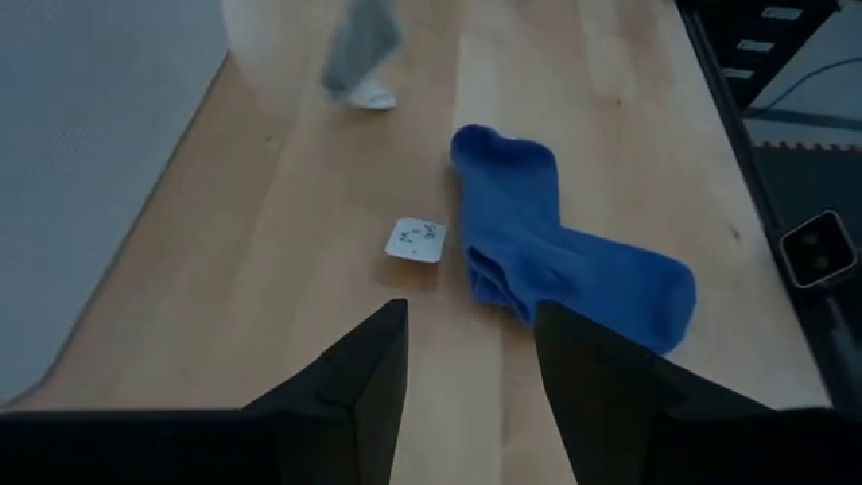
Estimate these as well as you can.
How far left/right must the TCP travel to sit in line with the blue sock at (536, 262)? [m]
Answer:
0.056 to the right
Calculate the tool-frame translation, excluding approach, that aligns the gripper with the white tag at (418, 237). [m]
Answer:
0.022 to the left; 0.038 down
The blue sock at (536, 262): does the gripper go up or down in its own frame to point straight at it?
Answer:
down
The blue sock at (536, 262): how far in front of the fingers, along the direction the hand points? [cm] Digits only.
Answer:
16.8
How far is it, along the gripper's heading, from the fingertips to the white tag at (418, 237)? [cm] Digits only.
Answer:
17.9
